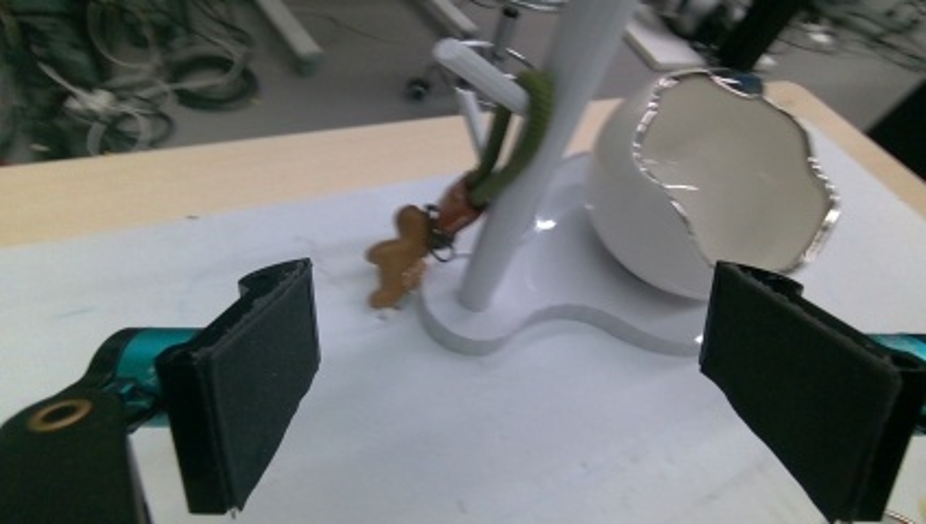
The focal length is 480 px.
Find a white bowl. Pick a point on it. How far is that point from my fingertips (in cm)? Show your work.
Where the fingertips would meet: pixel (503, 293), depth ~ 11.4 cm
White bowl: pixel (713, 191), depth ~ 31.0 cm
Forward = object depth - fingertip depth = 31.0 - 11.4 = 19.6 cm
Right of the fingertips ~ 15.4 cm
Down from the fingertips ~ -5.4 cm
Straight-line distance = sqrt(forward**2 + right**2 + down**2) = sqrt(19.6**2 + 15.4**2 + (-5.4)**2) = 25.5 cm
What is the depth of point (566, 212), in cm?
31.8
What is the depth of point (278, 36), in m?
1.472
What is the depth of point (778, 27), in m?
1.088
